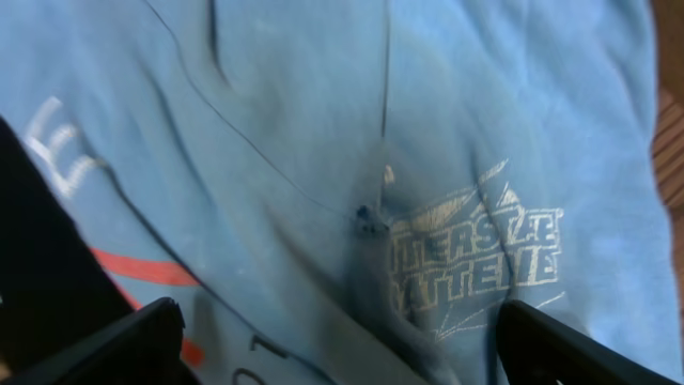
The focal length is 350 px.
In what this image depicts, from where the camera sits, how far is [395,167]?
132 millimetres

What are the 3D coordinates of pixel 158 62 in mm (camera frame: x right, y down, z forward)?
(-65, -46, 124)

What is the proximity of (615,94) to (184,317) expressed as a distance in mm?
178

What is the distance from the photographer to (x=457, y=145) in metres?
0.134

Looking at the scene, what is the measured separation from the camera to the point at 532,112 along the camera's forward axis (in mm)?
137

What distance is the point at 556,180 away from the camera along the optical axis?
134 millimetres

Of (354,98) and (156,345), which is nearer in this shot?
(156,345)

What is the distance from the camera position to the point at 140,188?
120 mm

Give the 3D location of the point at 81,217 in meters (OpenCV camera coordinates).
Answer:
(-0.090, 0.009, 0.121)

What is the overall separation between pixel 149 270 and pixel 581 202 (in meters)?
0.162

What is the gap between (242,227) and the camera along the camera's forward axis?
117mm

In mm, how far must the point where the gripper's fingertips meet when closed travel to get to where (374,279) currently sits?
29

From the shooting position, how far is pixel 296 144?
128 mm

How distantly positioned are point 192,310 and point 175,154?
5.4 cm

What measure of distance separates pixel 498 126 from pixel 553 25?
0.140ft

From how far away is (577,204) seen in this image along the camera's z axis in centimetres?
13.4

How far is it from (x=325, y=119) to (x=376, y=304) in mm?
69

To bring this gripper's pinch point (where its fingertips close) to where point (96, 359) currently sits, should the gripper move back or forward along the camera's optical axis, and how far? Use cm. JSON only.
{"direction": "back", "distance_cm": 3.2}

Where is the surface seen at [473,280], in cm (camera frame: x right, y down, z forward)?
(4.9, 3.3, 12.6)

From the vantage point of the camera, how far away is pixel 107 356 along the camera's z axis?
6.6 centimetres

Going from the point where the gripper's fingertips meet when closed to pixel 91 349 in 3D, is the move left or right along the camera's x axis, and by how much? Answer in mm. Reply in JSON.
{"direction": "left", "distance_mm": 46}

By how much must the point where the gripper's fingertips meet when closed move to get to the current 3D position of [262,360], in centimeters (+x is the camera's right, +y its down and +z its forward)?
(-2.6, 2.2, 2.1)

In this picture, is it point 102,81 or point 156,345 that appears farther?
point 102,81

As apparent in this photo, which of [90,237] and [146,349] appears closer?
[146,349]
